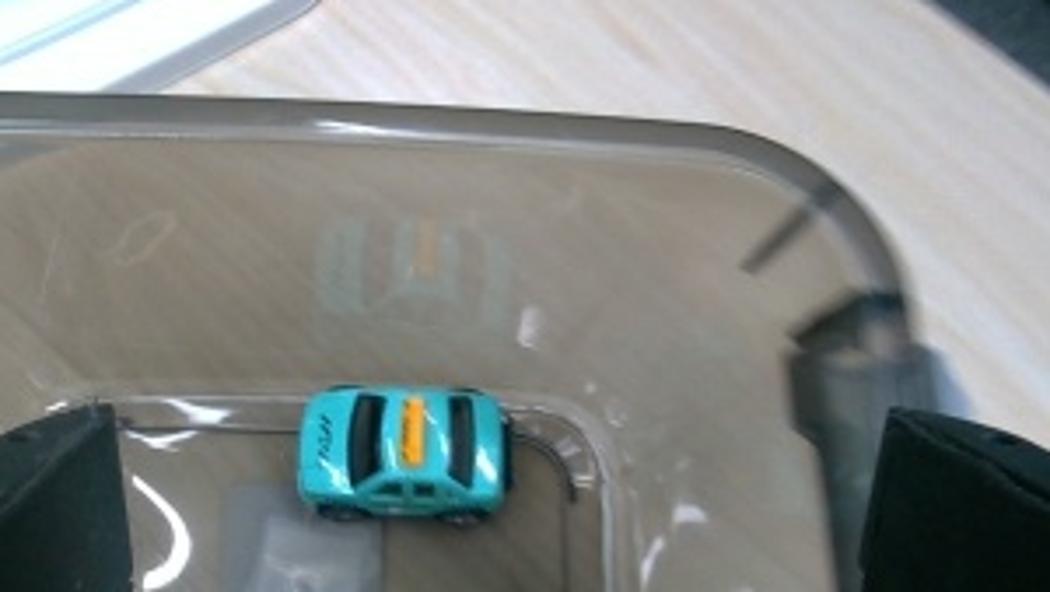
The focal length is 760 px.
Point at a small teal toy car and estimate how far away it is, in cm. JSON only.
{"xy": [404, 446], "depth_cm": 21.7}
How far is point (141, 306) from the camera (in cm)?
20.6
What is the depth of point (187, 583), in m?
0.238
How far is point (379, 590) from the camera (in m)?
0.240
